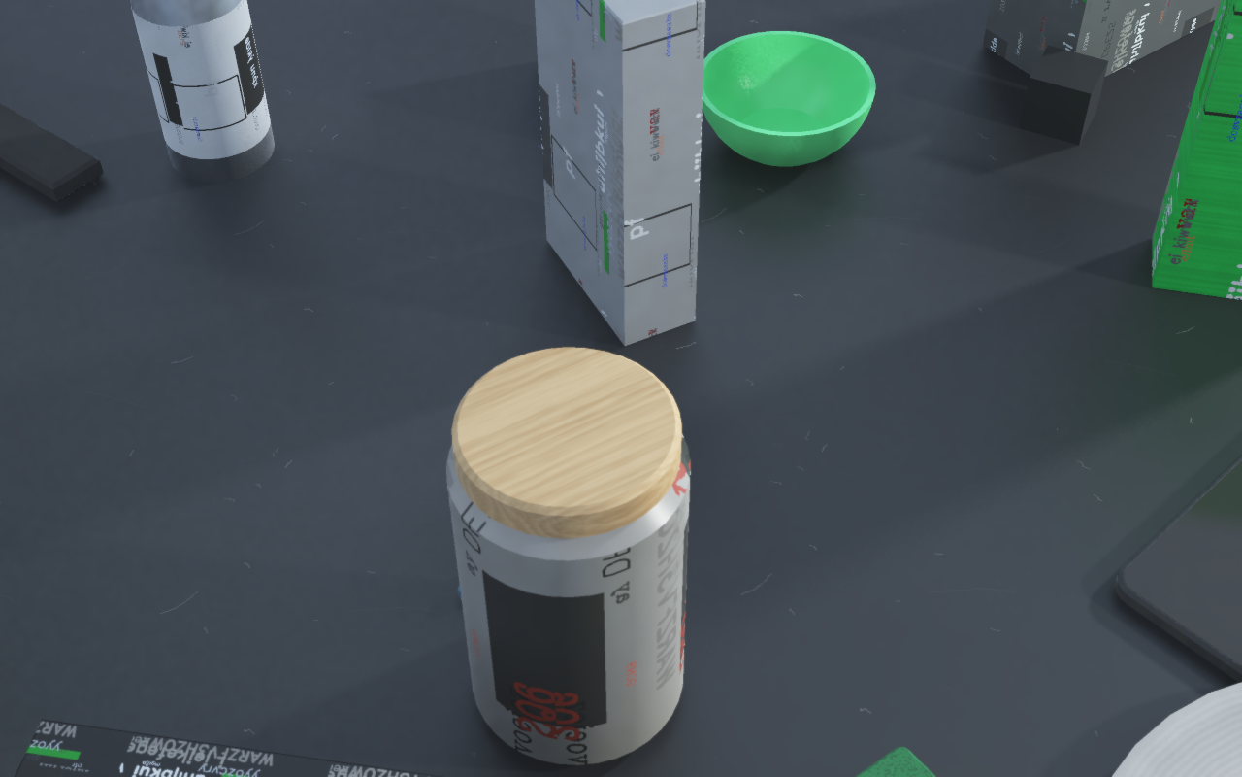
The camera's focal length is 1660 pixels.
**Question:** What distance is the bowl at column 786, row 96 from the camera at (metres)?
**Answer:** 0.894 meters.

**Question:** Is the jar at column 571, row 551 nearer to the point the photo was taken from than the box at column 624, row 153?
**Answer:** Yes.

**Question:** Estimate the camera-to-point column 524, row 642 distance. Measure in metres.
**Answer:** 0.561 meters.

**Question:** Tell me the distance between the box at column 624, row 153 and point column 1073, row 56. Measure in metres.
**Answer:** 0.310 meters.

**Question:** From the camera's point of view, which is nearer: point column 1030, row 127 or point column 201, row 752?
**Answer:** Point column 201, row 752.

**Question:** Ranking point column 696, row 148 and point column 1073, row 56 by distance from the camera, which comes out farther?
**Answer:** Point column 1073, row 56.

